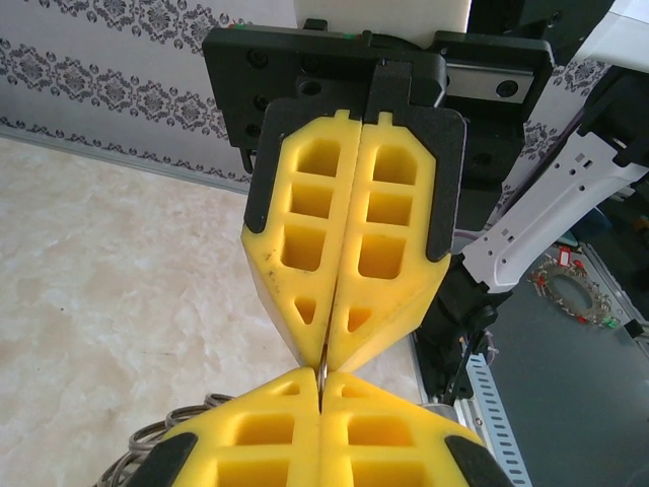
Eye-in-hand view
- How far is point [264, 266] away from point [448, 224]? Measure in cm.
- About 4.6 cm.
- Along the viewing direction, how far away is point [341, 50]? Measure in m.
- About 0.112 m.
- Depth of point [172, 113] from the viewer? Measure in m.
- About 0.668 m.
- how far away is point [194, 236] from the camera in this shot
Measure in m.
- About 0.579 m.
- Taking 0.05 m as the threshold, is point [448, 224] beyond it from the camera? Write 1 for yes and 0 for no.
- 1
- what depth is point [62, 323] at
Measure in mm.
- About 432 mm.
